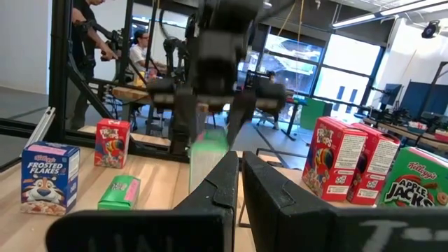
The maximum extent of the blue cereal box at pixel (50, 159) is roughly 12.7 cm.
From where the picture was taken, the green box at pixel (120, 196) is about 31.0 cm away.
Looking through the camera, the blue cereal box at pixel (50, 159) is about 38.3 cm away.
The red cereal box at pixel (381, 145) has a depth from the camera of 35.4 cm.
